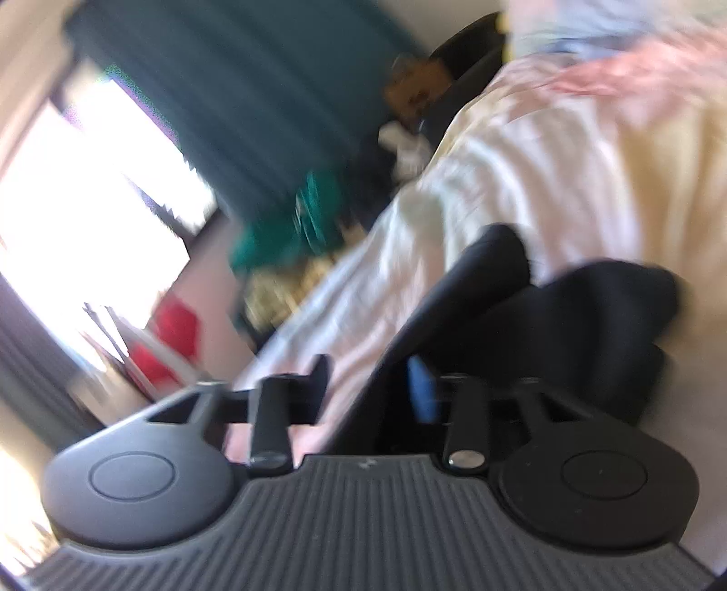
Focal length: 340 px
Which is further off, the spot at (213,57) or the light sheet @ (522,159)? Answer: the spot at (213,57)
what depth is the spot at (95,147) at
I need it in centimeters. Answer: 128.3 centimeters
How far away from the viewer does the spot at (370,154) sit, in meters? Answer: 1.210 meters
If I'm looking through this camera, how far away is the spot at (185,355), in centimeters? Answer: 116.1 centimeters
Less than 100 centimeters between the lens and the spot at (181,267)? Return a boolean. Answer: false
